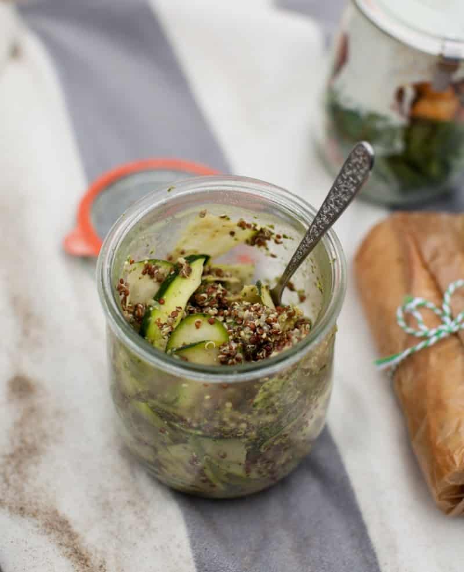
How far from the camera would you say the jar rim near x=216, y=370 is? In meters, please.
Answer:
0.438
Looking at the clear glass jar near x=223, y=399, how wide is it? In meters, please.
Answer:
0.097
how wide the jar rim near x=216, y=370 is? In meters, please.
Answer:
0.106
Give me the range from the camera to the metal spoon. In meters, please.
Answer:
0.458
